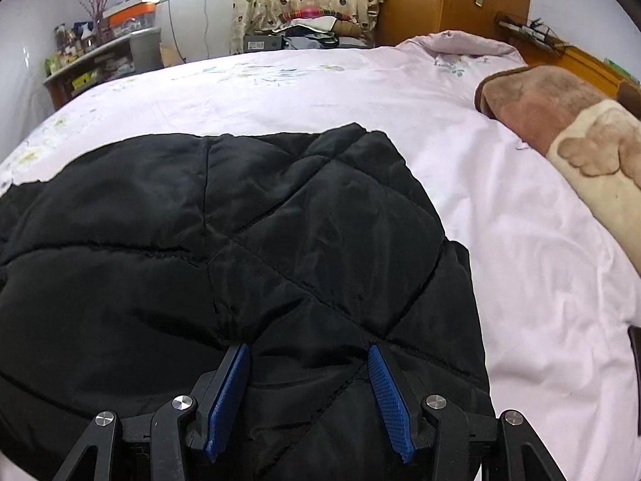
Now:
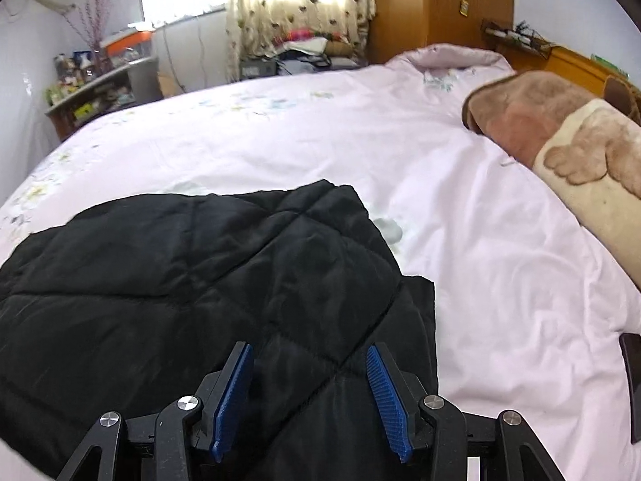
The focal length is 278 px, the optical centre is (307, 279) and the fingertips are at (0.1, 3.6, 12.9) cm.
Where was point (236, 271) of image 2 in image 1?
[260, 223]
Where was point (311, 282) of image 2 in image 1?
[351, 237]
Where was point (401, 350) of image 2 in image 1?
[450, 316]
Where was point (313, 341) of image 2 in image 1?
[355, 307]
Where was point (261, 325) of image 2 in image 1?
[293, 286]
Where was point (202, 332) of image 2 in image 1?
[222, 294]
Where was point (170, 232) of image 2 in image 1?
[180, 174]
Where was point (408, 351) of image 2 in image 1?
[458, 317]
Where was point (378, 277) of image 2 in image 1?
[425, 233]
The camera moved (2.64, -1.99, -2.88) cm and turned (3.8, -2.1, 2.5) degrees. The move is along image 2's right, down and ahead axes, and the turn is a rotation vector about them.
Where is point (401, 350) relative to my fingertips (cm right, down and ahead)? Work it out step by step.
Same point in image 1: (450, 316)
Lens distortion: too large to triangulate
Depth ~ 15.1 cm
Right of the camera ~ 5.4 cm
Down from the camera ~ 4.1 cm
From the fingertips = (right, down, depth) - fingertips = (5.4, 4.1, 15.1) - (0.1, 3.6, 12.9) = (5.3, 0.5, 2.2) cm
Would closing now pinch that exact spot? no
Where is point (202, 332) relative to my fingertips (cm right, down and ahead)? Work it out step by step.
Same point in image 1: (222, 294)
Lens distortion: too large to triangulate
Depth ~ 14.3 cm
Right of the camera ~ -5.8 cm
Down from the camera ~ 2.9 cm
From the fingertips = (right, down, depth) - fingertips = (-5.8, 2.9, 14.3) - (0.1, 3.6, 12.9) = (-5.9, -0.7, 1.4) cm
Would closing now pinch that exact spot? no
